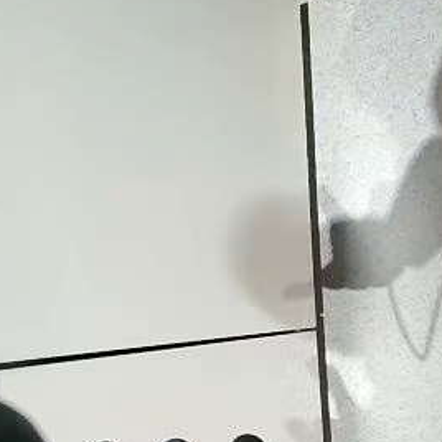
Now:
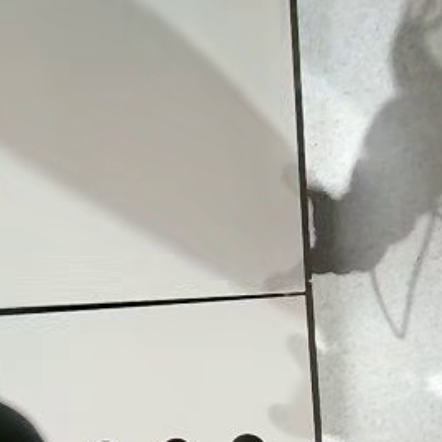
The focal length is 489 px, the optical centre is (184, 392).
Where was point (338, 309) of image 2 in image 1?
[350, 343]
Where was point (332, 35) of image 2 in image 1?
[344, 82]
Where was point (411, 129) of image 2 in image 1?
[420, 171]
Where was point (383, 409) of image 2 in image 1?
out of view
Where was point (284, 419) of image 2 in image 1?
out of view
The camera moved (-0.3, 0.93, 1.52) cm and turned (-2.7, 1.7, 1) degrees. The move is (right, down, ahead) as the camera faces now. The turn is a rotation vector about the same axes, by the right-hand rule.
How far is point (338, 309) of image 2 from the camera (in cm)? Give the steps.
Match in image 1: (350, 343)
Lens distortion: small
Without the rotation = (350, 343) rotated by (2.7, -1.7, -1) degrees = (334, 317)
Parallax in y = 317 - 309 = 8 px, too small to triangulate
Depth by eye: about 71.3 cm
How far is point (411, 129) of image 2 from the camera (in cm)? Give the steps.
Match in image 1: (420, 171)
Lens distortion: small
Without the rotation = (420, 171) rotated by (2.7, -1.7, -1) degrees = (403, 142)
Parallax in y = 142 - 129 = 13 px
Pixels from centre = 142 - 392 = -250 px
Depth = (focal length * move down - pixels from centre * move ahead) / parallax = (489 * 0.93 - (-250) * 1.52) / 13 = (454.77 - (-380)) / 13 = 834.77 / 13 = 64.2 cm
